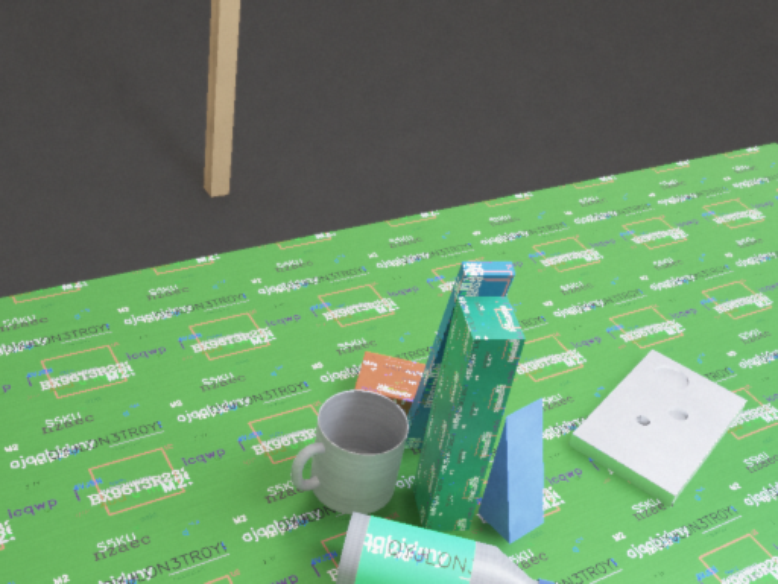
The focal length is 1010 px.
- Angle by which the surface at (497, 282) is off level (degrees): 80
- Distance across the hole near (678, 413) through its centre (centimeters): 2.2
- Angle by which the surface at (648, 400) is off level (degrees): 0
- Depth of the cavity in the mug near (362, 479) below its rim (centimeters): 7.3
